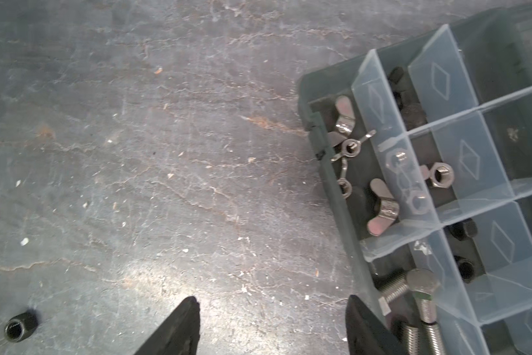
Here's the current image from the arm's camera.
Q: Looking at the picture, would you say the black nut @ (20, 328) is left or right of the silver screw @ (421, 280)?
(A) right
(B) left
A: B
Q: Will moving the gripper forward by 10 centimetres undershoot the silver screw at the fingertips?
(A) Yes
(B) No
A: B
